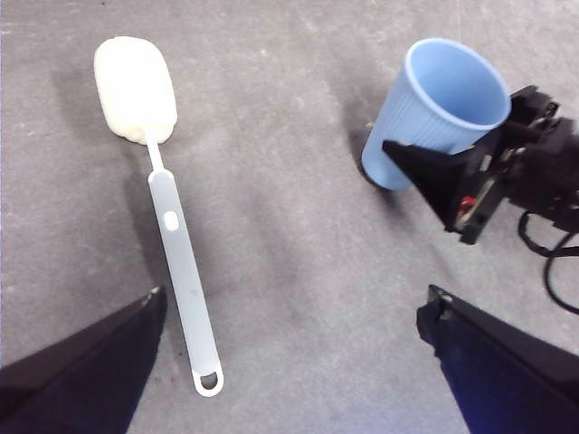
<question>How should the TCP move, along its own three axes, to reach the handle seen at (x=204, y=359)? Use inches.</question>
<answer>In the gripper's own frame, the offset from the fingertips to the handle seen at (x=204, y=359) is 2.5 inches to the left, 4.6 inches down and 4.5 inches forward.</answer>
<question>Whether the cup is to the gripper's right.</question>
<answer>yes</answer>
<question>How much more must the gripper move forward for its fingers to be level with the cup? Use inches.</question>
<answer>The along-axis distance from the fingertips to the cup works out to 9.9 inches.</answer>
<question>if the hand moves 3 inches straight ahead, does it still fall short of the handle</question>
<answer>yes</answer>
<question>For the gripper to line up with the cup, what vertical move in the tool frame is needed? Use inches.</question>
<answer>In the end effector's frame, the cup's up/down displacement from the approach line is 1.7 inches up.</answer>
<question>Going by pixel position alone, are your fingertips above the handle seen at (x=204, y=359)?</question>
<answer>Yes.</answer>
